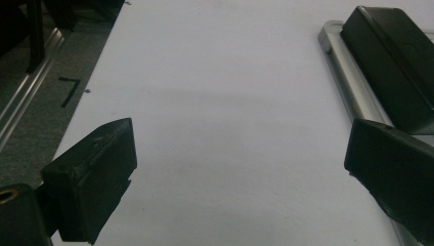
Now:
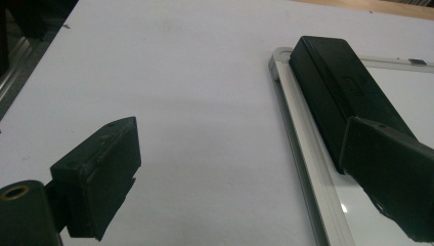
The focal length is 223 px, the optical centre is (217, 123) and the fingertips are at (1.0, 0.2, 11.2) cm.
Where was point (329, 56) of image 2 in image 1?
[388, 24]
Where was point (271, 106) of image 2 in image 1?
[325, 76]
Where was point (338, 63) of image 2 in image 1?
[397, 30]
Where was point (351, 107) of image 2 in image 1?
[415, 70]
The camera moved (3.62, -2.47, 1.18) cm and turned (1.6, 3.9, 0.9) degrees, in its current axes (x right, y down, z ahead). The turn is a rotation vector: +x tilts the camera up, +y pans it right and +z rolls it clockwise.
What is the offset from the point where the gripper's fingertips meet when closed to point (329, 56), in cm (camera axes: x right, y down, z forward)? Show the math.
Match in image 1: (388, 24)
Lens distortion: small
Without the rotation = (388, 24) rotated by (-1.6, -3.9, -0.9) degrees = (362, 33)
Disparity in x = 362 - 329 = 33 px
Pixels from centre = 362 - 217 = 145 px
Depth = (focal length * move right - pixels from centre * move ahead) / disparity = (223 * 3.62 - 145 * 1.18) / 33 = (807.26 - 171.1) / 33 = 636.16 / 33 = 19.3 cm
Right of the camera = (x - centre x) * depth / focal length = (329 - 217) * 19.3 / 223 = 9.7 cm
Down from the camera = (y - centre y) * depth / focal length = (56 - 123) * 19.3 / 223 = -5.8 cm
From the fingertips = (right, down, depth) - fingertips = (9.7, -5.8, 19.3) - (1.0, 0.2, 11.2) = (8.7, -6.0, 8.1) cm
Would closing now pinch that exact spot? no
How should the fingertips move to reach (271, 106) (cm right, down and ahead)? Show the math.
Match in image 1: (325, 76)
Lens distortion: small
Without the rotation = (325, 76) rotated by (-1.6, -3.9, -0.9) degrees = (306, 82)
Disparity in x = 306 - 271 = 35 px
Pixels from centre = 306 - 217 = 89 px
Depth = (focal length * move right - pixels from centre * move ahead) / disparity = (223 * 3.62 - 89 * 1.18) / 35 = (807.26 - 105.02) / 35 = 702.24 / 35 = 20.1 cm
Right of the camera = (x - centre x) * depth / focal length = (271 - 217) * 20.1 / 223 = 4.9 cm
Down from the camera = (y - centre y) * depth / focal length = (106 - 123) * 20.1 / 223 = -1.5 cm
From the fingertips = (right, down, depth) - fingertips = (4.9, -1.5, 20.1) - (1.0, 0.2, 11.2) = (3.9, -1.7, 8.9) cm
Would closing now pinch that exact spot? no
